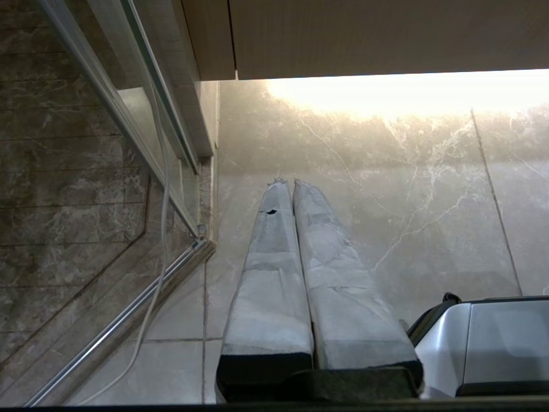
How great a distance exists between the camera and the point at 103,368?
60.7 cm

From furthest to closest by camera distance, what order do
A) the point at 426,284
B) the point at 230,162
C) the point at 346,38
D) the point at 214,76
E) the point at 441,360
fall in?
the point at 230,162 → the point at 426,284 → the point at 214,76 → the point at 346,38 → the point at 441,360

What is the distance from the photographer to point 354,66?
1.942 feet

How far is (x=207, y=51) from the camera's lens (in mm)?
548

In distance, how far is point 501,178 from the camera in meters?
0.782

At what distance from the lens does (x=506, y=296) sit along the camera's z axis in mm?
689

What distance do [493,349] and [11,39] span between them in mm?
1116

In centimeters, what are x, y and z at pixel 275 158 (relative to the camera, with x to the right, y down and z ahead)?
(-0.2, -9.8, 78.7)

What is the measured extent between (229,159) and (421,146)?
41.0 centimetres

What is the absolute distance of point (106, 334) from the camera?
0.597 m

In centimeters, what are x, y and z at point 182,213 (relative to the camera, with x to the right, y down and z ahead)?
(-13.4, 1.1, 52.3)

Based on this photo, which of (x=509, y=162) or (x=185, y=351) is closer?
(x=185, y=351)

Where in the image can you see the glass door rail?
[115, 324]

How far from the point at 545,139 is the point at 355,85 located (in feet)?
1.368

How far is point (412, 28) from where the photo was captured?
1.743 feet

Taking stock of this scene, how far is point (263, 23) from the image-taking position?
1.659 feet

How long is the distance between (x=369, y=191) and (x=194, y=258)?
37.3 cm

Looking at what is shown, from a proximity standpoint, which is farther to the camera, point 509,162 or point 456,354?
point 509,162
